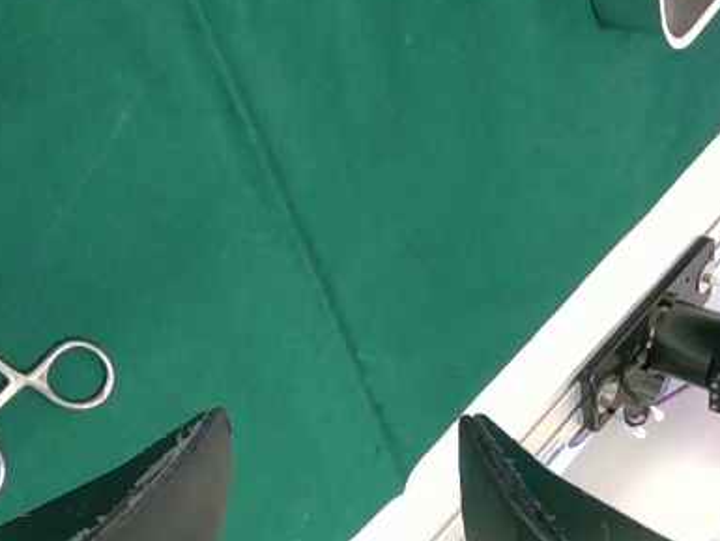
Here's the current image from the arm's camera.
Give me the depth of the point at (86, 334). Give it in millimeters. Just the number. 257
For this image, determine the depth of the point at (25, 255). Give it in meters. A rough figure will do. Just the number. 0.24
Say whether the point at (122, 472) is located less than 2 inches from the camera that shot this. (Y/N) N
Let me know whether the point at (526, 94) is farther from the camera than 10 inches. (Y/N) Y
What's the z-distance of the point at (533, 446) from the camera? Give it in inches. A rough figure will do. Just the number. 21
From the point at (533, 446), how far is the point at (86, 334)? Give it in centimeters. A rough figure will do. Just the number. 36
